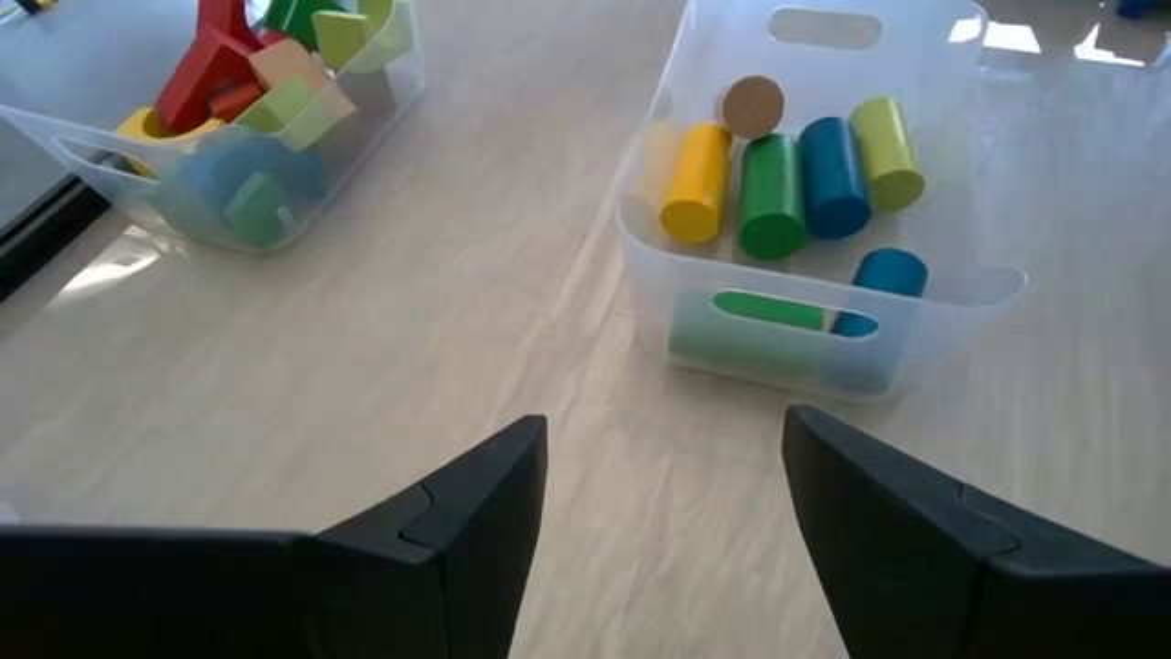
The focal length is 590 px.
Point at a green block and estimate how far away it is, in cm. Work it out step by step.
Location: (258, 213)
Endpoints: (244, 183), (274, 244)
Size in the image = √((274 - 244)² + (244 - 183)²) = 68 px
Physical size ≈ 3.4 cm
Distance from the camera = focal length · physical size / size in the image = 590 · 3.4 / 68 = 29.5 cm
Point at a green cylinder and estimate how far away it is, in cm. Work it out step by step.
Location: (771, 191)
Endpoints: (741, 196), (802, 196)
Size in the image = 802 - 741 = 61 px
Physical size ≈ 2.8 cm
Distance from the camera = focal length · physical size / size in the image = 590 · 2.8 / 61 = 27.1 cm
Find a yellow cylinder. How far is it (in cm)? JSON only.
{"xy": [692, 207], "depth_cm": 28.4}
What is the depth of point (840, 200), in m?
0.278
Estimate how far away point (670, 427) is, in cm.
25.2
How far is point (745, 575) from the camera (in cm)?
21.8
